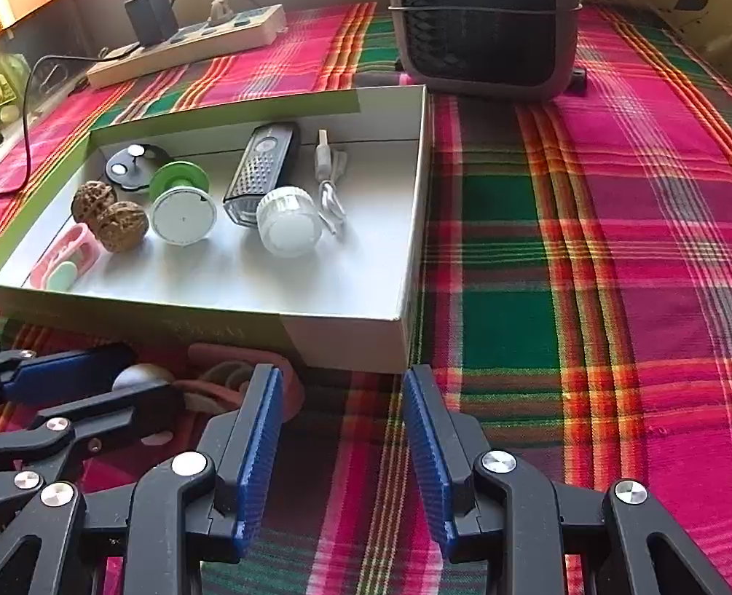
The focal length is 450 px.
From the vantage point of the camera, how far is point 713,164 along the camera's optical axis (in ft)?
0.657

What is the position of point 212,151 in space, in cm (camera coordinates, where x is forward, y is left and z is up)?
(26.4, 9.8, 9.3)

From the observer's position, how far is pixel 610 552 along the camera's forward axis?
0.062 m

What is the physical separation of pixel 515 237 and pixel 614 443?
9.9cm

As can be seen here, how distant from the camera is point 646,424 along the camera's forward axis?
13.0 centimetres

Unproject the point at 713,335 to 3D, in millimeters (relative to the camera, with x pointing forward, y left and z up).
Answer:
(142, -142, -18)

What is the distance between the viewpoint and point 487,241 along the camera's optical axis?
0.191 m

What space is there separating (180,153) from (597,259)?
255 mm

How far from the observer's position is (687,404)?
130mm

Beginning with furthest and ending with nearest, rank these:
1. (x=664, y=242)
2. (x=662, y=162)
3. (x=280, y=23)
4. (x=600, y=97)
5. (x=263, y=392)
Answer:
(x=280, y=23)
(x=600, y=97)
(x=662, y=162)
(x=664, y=242)
(x=263, y=392)

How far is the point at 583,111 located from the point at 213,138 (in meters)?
0.238

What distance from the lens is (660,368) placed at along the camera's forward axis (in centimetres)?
14.0

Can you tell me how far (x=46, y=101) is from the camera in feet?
1.578

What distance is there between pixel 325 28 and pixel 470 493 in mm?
457

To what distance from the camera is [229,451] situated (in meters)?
0.084

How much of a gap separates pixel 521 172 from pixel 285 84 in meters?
0.206

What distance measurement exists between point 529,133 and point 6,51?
660 mm

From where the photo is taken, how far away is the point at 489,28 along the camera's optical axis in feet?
0.715

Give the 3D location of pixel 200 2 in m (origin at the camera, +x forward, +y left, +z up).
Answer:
(0.501, 0.229, 0.414)

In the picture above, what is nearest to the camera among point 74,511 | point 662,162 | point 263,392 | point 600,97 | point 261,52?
point 74,511

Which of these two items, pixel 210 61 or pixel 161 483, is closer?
pixel 161 483

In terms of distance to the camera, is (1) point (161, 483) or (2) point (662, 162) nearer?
(1) point (161, 483)
